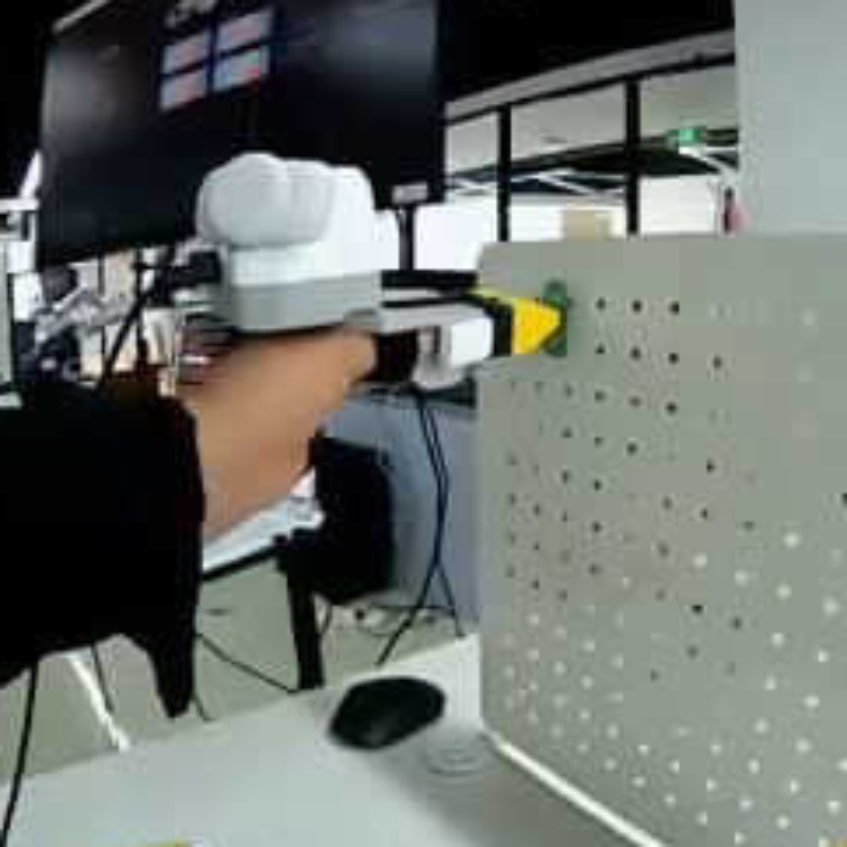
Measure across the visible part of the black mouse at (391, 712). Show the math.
Real size: about 8.6 cm
Endpoints: (337, 712), (442, 712)
Size in the image = 442 - 337 = 105 px
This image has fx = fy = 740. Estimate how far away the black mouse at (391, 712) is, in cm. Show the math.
Distance from the camera = focal length * real size / size in the image = 740 * 8.6 / 105 = 60.6 cm
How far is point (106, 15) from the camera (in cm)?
66.2
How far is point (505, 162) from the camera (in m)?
4.574
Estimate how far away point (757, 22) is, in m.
2.442
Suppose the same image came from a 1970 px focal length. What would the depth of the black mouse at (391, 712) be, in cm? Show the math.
Distance from the camera = focal length * real size / size in the image = 1970 * 8.6 / 105 = 161.4 cm
